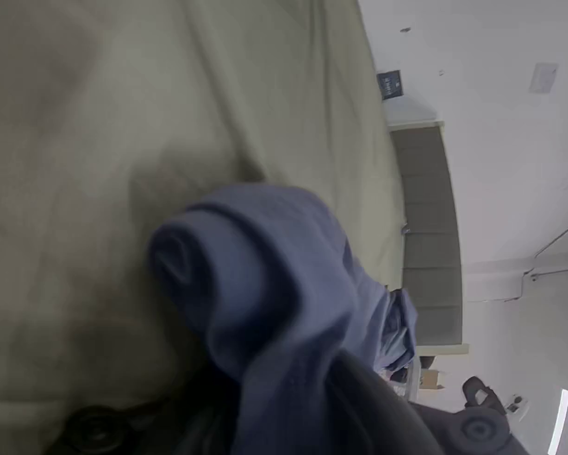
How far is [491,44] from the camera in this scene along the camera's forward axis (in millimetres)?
701

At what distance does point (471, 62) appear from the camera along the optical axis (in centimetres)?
81.8

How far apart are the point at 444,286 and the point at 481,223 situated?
4.083 ft

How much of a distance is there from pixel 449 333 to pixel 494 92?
1.141 meters

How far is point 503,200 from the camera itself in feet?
4.861

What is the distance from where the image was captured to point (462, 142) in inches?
46.97

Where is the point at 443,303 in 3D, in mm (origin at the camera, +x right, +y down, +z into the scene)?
(613, 303, 873)

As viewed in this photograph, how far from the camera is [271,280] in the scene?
0.072 metres

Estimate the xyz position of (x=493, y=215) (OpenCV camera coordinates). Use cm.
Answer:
(160.8, -6.5, 160.6)

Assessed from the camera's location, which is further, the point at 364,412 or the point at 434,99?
the point at 434,99

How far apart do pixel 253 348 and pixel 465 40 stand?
1305 mm

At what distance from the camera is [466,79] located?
2.946ft

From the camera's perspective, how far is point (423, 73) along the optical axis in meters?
0.934

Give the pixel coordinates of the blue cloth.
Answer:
(255, 262)

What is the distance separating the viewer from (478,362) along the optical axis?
1.908 metres

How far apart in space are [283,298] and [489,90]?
4.810 feet
